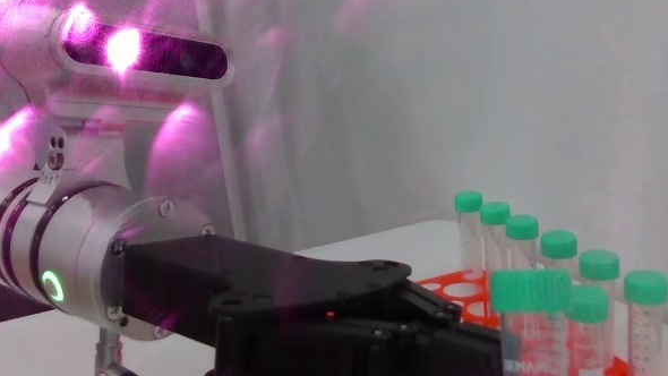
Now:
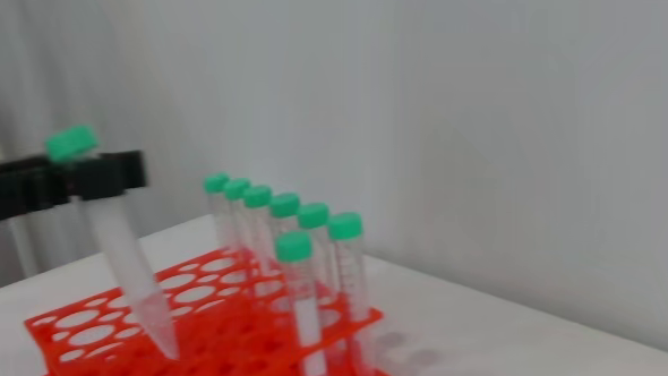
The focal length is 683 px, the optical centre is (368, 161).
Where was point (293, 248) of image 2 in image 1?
[588, 307]
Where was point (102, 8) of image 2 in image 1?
[346, 0]
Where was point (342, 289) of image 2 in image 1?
[630, 360]
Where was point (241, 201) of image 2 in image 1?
[501, 228]
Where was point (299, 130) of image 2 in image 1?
[548, 149]
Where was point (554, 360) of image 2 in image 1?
out of view
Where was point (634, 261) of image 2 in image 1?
out of view
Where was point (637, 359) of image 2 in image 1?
out of view
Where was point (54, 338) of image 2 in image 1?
hidden
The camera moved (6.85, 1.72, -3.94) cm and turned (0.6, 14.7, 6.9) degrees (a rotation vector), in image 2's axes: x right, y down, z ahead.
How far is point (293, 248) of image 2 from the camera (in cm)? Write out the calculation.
Same point in image 1: (588, 307)
Lens distortion: small
With the camera's turn undone = (588, 307) rotated by (-0.6, -14.7, -6.9) degrees = (422, 291)
Disparity in x = 422 - 293 = 129 px
Pixels from centre = 422 - 368 = 54 px
Depth = (focal length · move right - pixels from centre · move ahead) / disparity = (683 · 6.85 - 54 · (-3.94)) / 129 = (4678.55 - (-212.76)) / 129 = 4891.31 / 129 = 37.9 cm
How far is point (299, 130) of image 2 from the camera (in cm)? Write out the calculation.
Same point in image 1: (548, 149)
Lens distortion: small
With the camera's turn undone = (548, 149) rotated by (-0.6, -14.7, -6.9) degrees = (367, 146)
Disparity in x = 367 - 299 = 68 px
Pixels from centre = 367 - 368 = -1 px
Depth = (focal length · move right - pixels from centre · move ahead) / disparity = (683 · 6.85 - (-1) · (-3.94)) / 68 = (4678.55 - 3.94) / 68 = 4674.61 / 68 = 68.7 cm
